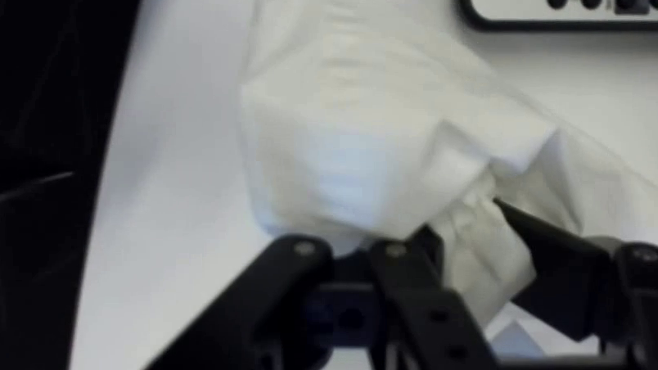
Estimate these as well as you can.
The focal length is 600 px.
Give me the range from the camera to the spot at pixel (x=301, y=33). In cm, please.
about 14.8 cm
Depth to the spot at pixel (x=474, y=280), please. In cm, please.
about 13.7 cm
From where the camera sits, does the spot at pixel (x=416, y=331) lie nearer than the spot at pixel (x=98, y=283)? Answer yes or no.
yes
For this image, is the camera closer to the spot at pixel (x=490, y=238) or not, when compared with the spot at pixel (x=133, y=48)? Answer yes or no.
yes
